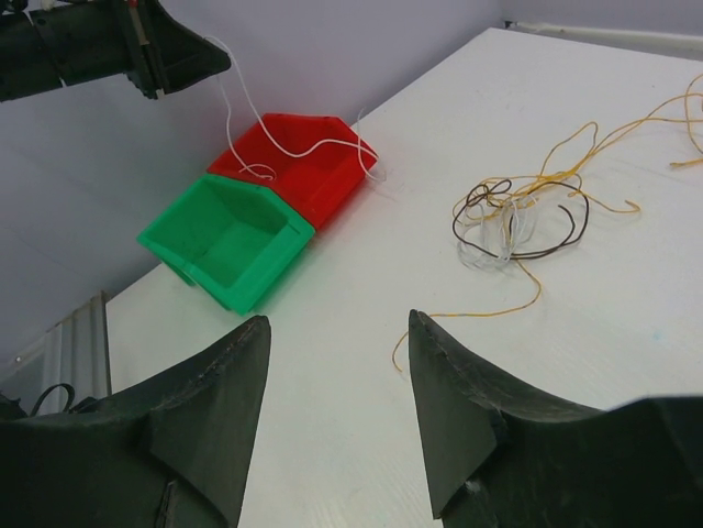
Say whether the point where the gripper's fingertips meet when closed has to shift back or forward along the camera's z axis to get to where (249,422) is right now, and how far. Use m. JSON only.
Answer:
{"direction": "back", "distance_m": 0.032}

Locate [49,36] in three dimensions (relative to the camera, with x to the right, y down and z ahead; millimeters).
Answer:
(-237, -180, 336)

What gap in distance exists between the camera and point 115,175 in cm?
54.7

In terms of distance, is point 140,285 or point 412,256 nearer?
point 412,256

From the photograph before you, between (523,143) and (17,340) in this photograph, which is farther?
(17,340)

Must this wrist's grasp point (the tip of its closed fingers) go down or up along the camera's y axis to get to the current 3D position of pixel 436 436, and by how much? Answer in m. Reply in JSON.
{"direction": "down", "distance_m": 0.019}

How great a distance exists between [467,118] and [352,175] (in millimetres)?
167

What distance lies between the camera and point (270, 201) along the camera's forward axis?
463mm

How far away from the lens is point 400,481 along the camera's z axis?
295 millimetres

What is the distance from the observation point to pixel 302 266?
1.579 ft

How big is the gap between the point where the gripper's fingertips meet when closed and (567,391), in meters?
0.214

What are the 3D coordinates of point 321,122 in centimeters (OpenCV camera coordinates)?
(-3.8, -17.2, 51.7)

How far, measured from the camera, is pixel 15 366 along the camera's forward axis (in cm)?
59.0

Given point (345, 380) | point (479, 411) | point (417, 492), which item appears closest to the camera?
point (479, 411)

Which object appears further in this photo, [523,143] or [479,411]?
[523,143]

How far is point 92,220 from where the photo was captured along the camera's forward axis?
1.849 feet

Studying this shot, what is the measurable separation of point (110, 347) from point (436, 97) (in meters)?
0.536

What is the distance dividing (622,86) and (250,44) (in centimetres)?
43.2

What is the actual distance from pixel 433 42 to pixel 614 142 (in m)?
0.354

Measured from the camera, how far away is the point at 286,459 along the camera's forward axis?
1.120ft

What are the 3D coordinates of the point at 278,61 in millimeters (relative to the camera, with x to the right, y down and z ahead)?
(-98, -270, 565)

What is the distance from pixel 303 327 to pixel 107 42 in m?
0.299

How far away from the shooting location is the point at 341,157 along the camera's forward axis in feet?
1.767

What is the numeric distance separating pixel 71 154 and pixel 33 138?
0.039 m

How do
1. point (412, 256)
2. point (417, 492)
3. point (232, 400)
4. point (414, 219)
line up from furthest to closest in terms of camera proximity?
point (414, 219) → point (412, 256) → point (417, 492) → point (232, 400)

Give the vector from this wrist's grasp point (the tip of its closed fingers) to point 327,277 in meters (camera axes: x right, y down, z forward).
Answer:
(-0.021, -0.008, 0.304)

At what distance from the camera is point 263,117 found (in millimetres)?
584
